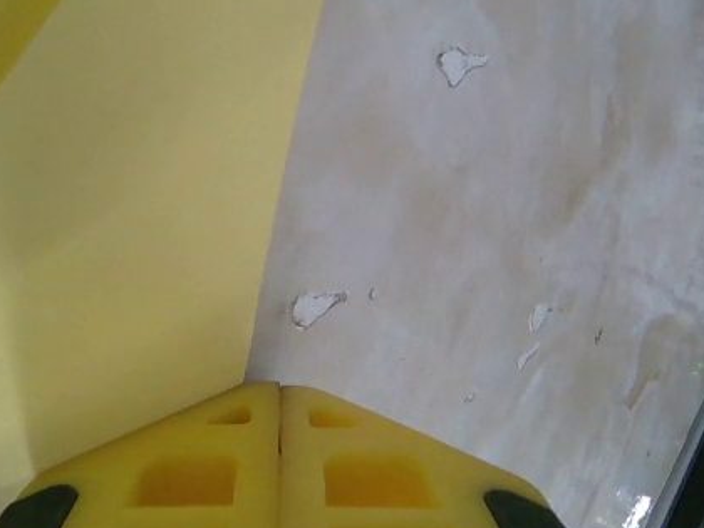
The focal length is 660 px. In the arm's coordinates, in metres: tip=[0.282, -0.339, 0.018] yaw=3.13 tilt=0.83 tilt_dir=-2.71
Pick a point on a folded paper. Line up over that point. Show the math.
Folded paper: pixel (84, 191)
Spot straight below the gripper: (260, 411)
Offset right in the picture ≈ -0.030 m
Offset up in the picture ≈ 0.036 m
Picture right, in the arm's axes = (cos(yaw), sin(yaw)) = (cos(3.13), sin(3.13)) = (-1.000, 0.012)
Picture up, in the arm's axes = (-sin(yaw), cos(yaw)) = (-0.012, -1.000)
Move = offset right × picture right + offset up × picture up = -0.030 × (-1.000, 0.012) + 0.036 × (-0.012, -1.000) = (0.030, -0.036) m
Goal = tip + move = (0.282, -0.339) + (0.030, -0.036) = (0.312, -0.375) m
Distance to move = √(0.030² + (-0.036)²) = 0.047 m
Lined up already (within 0.02 m)? 0.047 ≥ 0.02, so no
